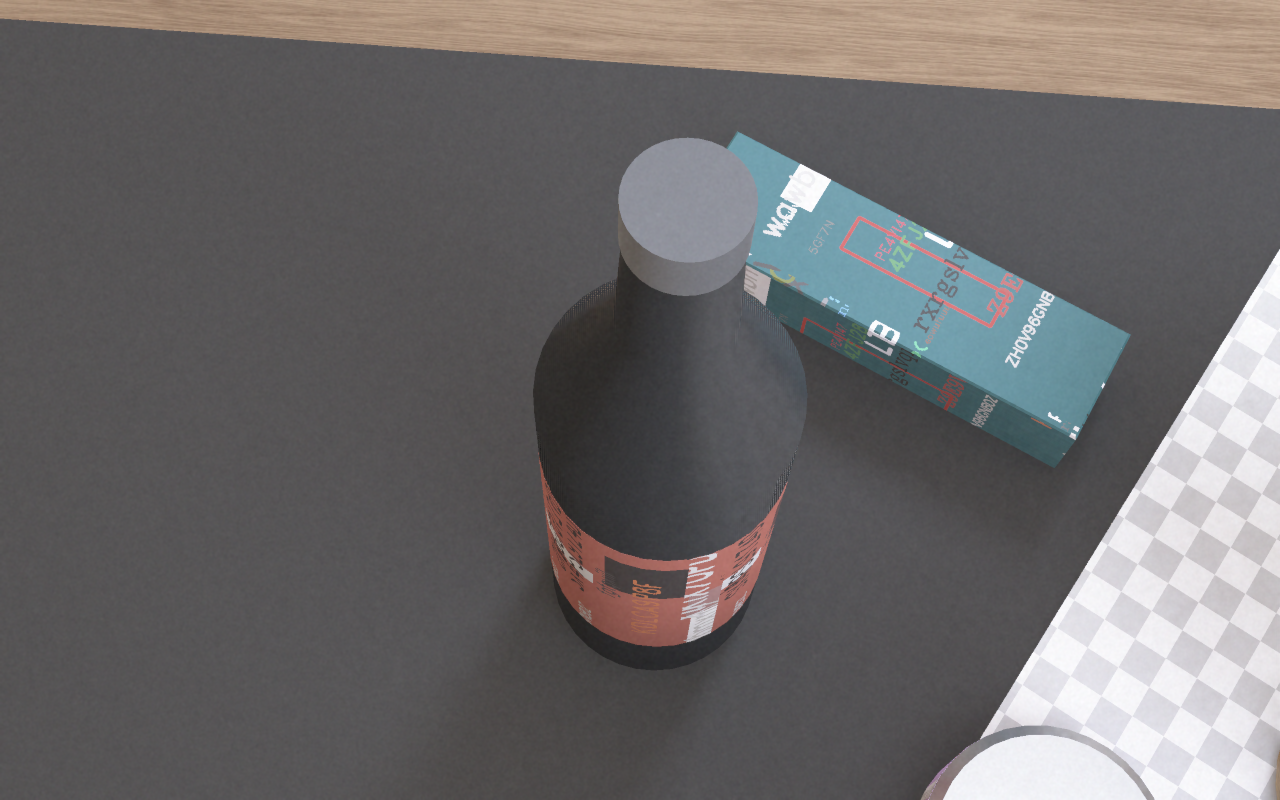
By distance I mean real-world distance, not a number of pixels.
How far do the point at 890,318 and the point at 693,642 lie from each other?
0.147 meters

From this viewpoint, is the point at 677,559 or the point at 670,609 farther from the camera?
the point at 670,609

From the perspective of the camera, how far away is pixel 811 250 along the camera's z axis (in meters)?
0.660

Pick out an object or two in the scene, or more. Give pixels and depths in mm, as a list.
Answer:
- bottle [668, 419]: 433 mm

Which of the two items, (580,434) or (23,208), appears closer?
(580,434)

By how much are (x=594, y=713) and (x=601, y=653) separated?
2.2 cm

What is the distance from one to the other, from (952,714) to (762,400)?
0.768 ft

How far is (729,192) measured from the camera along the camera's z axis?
14.52 inches

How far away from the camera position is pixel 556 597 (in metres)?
0.645

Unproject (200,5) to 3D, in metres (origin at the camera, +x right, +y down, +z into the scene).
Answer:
(-0.426, -0.382, 1.665)

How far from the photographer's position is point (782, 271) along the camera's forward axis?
657mm

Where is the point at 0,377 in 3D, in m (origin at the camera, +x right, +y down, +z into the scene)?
(-0.250, -0.009, 0.673)

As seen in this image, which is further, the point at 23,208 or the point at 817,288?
the point at 23,208

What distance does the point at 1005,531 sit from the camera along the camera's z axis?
0.657m

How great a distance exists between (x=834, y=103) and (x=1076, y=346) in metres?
0.153

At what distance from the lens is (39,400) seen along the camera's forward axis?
0.669m

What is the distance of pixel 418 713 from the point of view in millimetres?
628

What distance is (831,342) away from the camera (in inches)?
26.65
